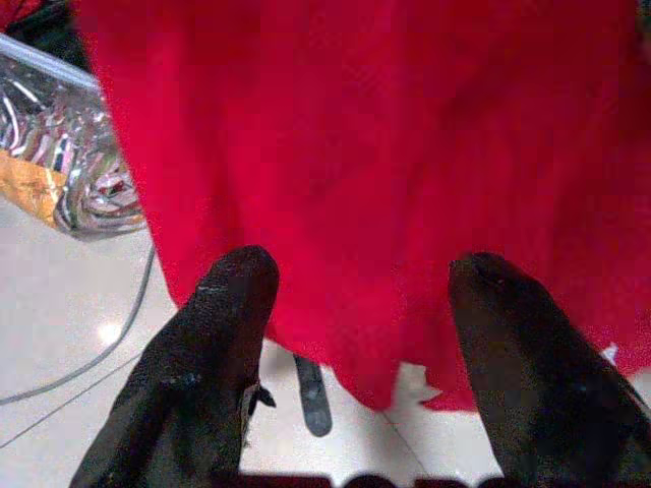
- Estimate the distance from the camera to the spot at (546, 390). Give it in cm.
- about 6cm
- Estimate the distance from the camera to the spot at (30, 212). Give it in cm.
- about 82cm
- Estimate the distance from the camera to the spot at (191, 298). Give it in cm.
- about 8cm
